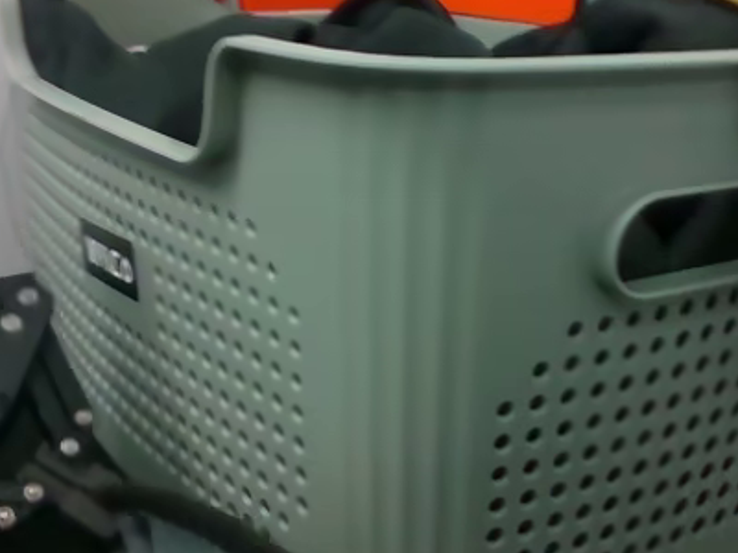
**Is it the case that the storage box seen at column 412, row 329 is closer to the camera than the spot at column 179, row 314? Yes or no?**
yes

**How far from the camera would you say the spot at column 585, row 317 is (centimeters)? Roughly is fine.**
From the lens, the spot at column 585, row 317 is about 29 centimeters away.

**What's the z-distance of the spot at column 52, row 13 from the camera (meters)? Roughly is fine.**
Measured from the camera, the spot at column 52, row 13 is 0.47 meters away.

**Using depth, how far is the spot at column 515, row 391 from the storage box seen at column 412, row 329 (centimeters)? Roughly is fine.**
Measured in 3D, the distance from the spot at column 515, row 391 to the storage box seen at column 412, row 329 is 3 centimeters.

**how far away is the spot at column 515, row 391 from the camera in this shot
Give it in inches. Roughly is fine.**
Measured from the camera, the spot at column 515, row 391 is 11 inches away.

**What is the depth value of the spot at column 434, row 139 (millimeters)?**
The camera is separated from the spot at column 434, row 139 by 259 millimeters.

